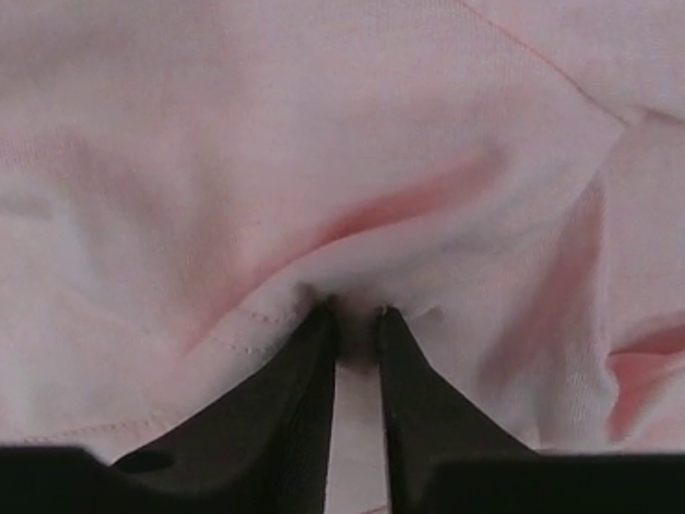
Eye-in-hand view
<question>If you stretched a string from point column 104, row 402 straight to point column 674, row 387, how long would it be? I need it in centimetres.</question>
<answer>12.5 centimeters</answer>
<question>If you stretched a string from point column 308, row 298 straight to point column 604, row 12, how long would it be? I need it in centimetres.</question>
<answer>7.7 centimeters</answer>
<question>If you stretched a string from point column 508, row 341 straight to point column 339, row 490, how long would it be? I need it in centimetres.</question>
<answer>5.2 centimeters</answer>
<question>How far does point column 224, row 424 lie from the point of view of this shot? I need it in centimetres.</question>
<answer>8.9 centimeters</answer>
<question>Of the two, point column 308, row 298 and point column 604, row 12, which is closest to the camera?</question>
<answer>Point column 604, row 12</answer>
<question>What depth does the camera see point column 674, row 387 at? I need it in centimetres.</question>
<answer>14.9 centimeters</answer>
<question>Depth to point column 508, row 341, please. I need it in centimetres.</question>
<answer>15.3 centimeters</answer>
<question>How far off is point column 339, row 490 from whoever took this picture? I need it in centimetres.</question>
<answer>16.7 centimeters</answer>
